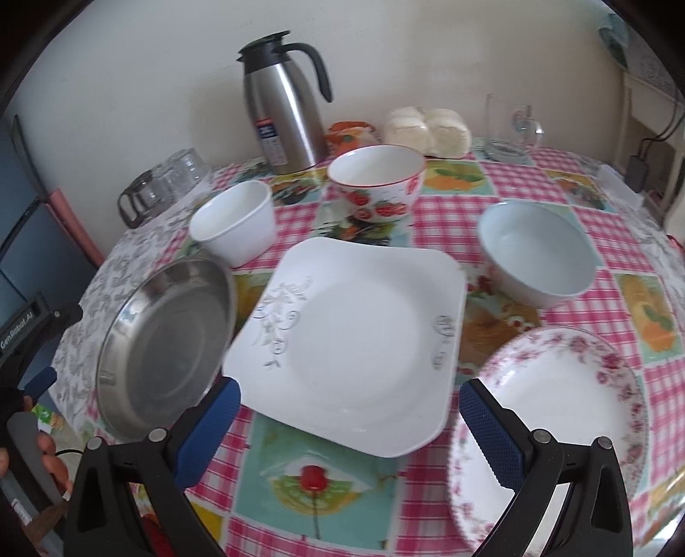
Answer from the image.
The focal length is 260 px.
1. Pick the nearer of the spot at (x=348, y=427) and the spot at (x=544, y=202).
The spot at (x=348, y=427)
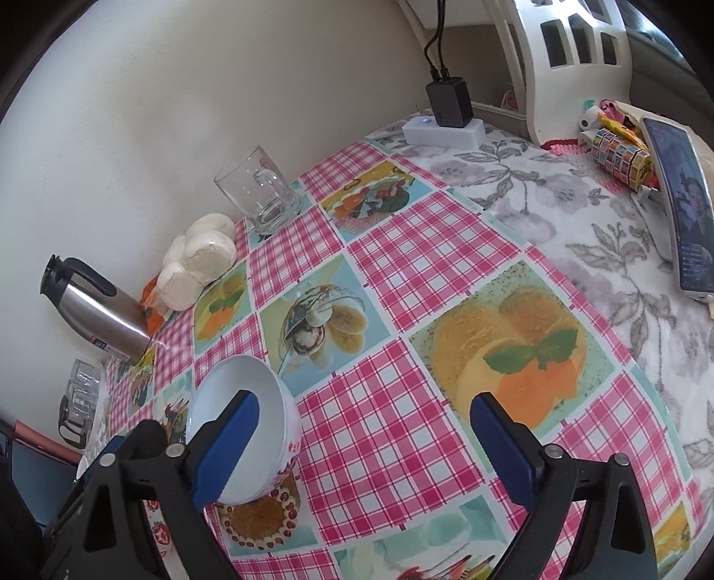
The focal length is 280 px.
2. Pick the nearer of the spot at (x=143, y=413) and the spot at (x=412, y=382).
The spot at (x=412, y=382)
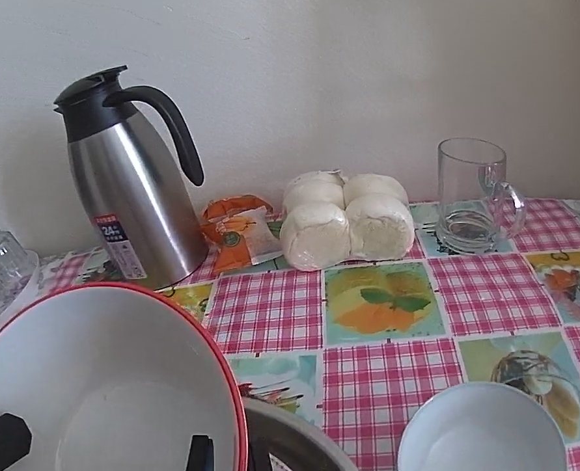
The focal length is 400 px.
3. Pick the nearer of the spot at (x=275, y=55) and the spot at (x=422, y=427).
The spot at (x=422, y=427)
